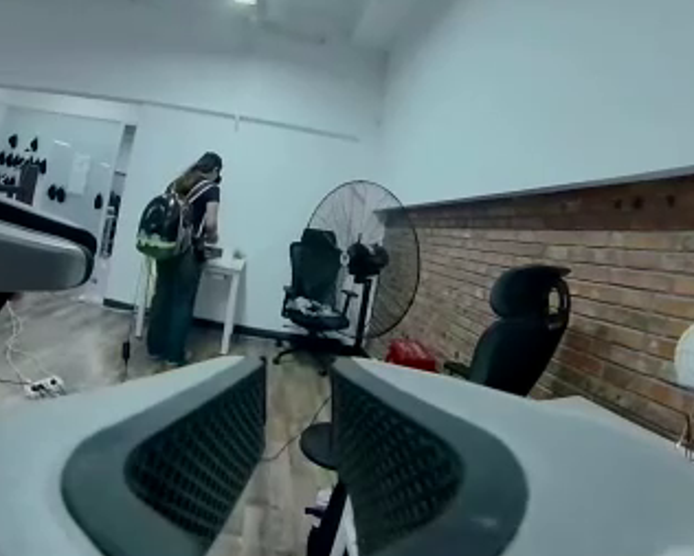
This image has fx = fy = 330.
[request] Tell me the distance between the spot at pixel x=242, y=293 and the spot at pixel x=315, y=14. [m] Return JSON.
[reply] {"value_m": 2.80}
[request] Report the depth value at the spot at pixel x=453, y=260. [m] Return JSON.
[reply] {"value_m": 1.95}
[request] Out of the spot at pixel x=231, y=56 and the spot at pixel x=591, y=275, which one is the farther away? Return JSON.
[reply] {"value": "spot at pixel x=231, y=56"}
